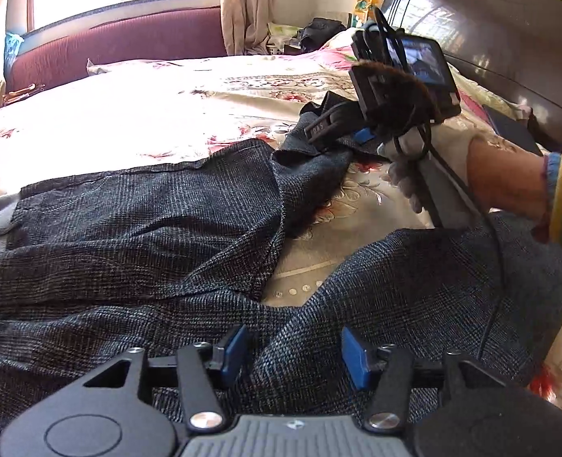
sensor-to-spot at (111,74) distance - 87.4 centimetres
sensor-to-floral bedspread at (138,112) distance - 49.3 centimetres
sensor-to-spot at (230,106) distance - 51.8 centimetres
